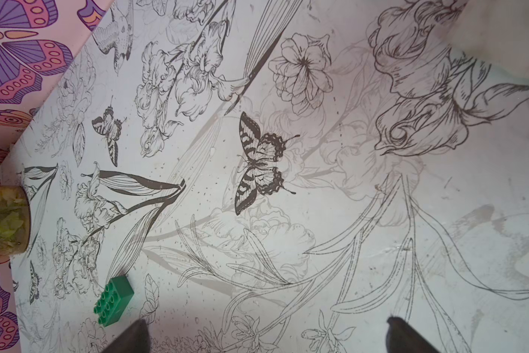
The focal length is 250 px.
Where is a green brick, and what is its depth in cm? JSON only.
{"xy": [117, 295], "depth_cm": 33.1}
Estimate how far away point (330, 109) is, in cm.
19.8
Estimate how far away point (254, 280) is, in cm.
23.9
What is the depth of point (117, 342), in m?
0.08
